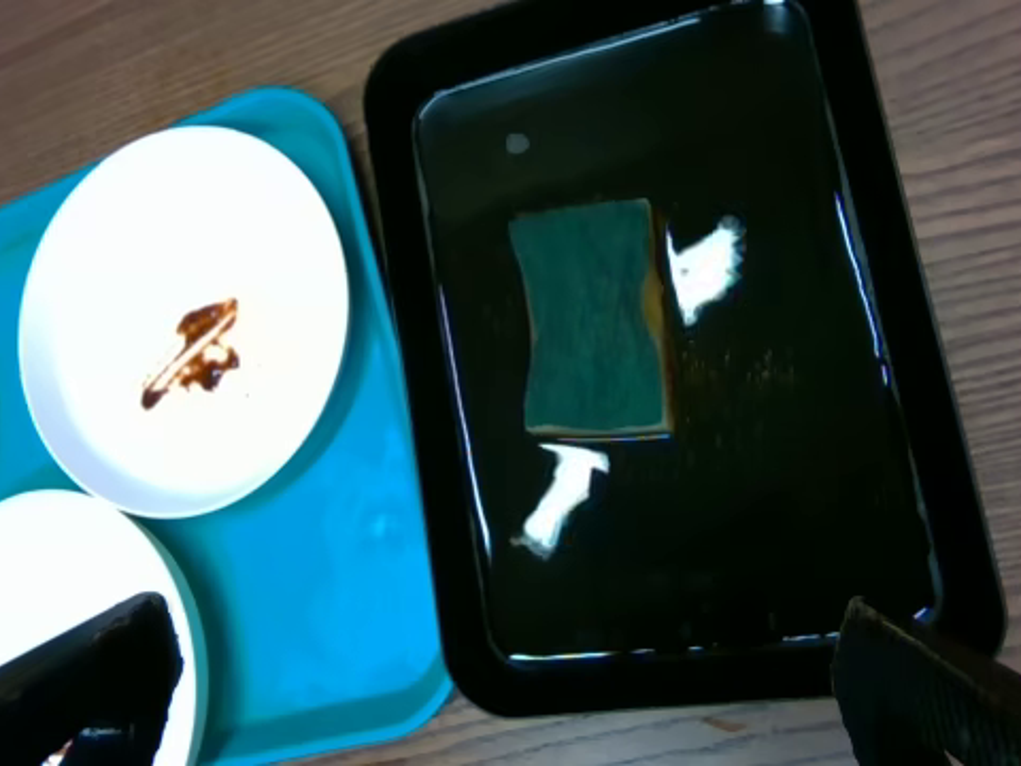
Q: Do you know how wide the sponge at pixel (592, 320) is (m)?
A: 0.046 m
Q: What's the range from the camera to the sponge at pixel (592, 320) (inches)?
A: 10.6 in
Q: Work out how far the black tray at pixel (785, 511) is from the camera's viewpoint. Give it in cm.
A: 26.2 cm
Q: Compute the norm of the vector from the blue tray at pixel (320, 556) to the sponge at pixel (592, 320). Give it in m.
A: 0.164 m
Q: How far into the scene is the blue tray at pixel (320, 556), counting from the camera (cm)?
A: 31.5 cm
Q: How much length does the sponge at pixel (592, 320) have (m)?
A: 0.090 m
